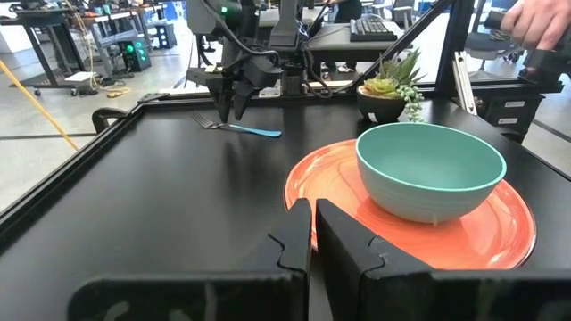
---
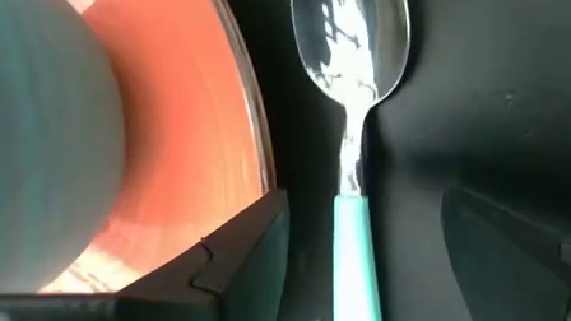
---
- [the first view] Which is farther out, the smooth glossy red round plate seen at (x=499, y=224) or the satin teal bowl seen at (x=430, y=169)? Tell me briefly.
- Looks like the satin teal bowl.
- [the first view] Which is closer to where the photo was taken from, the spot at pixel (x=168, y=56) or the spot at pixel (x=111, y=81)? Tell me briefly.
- The spot at pixel (x=111, y=81), it seems.
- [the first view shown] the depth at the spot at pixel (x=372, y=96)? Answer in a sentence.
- That's 53 cm.
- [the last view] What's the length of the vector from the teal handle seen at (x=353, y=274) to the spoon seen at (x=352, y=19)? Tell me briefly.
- Close to 7 cm.
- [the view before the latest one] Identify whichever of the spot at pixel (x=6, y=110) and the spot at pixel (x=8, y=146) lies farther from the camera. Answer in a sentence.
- The farther one is the spot at pixel (x=6, y=110).
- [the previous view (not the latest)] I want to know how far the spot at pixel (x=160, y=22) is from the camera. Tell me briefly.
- Roughly 512 cm.
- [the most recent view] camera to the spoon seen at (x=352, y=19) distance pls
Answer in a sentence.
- It's about 11 cm away.
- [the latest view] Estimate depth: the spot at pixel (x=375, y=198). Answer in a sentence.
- The depth is 12 cm.
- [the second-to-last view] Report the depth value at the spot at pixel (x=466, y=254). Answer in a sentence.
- That's 27 cm.
